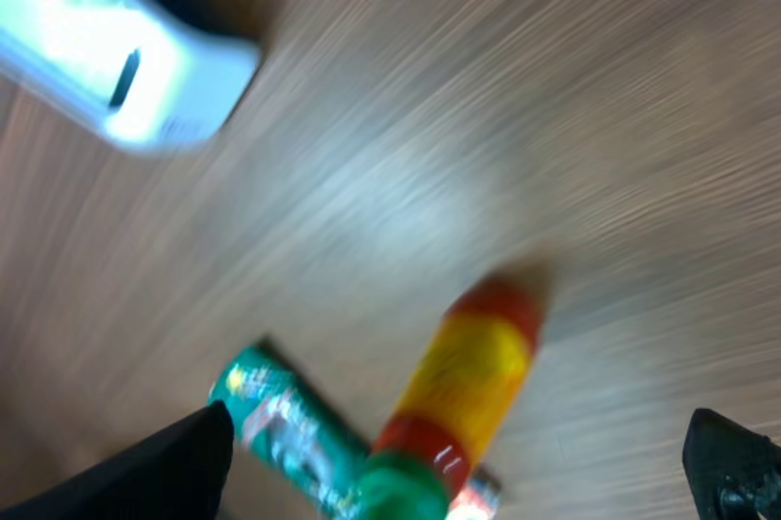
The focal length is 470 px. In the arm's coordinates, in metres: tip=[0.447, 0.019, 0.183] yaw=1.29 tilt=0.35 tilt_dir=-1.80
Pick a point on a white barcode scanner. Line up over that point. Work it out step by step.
White barcode scanner: at (126, 59)
Going straight down, the gripper lands at: (580, 180)
Error right in the picture ≈ -0.239 m
Error up in the picture ≈ 0.061 m
Picture right, in the arm's axes = (cos(yaw), sin(yaw)) = (cos(1.29), sin(1.29)) = (0.277, 0.961)
Picture up, in the arm's axes = (-sin(yaw), cos(yaw)) = (-0.961, 0.277)
Move = error right × picture right + error up × picture up = -0.239 × (0.277, 0.961) + 0.061 × (-0.961, 0.277) = (-0.125, -0.213) m
New position = tip + move = (0.447, 0.019) + (-0.125, -0.213) = (0.322, -0.194) m
Distance to move = √((-0.125)² + (-0.213)²) = 0.247 m
Lined up before the move (within 0.02 m)? 0.247 ≥ 0.02, so no
